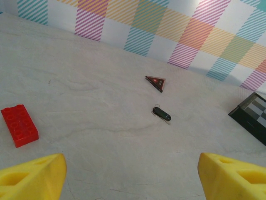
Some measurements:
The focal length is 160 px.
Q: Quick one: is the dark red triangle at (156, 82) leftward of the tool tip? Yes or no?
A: no
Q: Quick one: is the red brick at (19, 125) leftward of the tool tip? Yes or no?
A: yes
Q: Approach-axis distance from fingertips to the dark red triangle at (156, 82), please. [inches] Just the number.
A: 15.1
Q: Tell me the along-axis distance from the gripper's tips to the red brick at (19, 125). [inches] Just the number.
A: 5.3
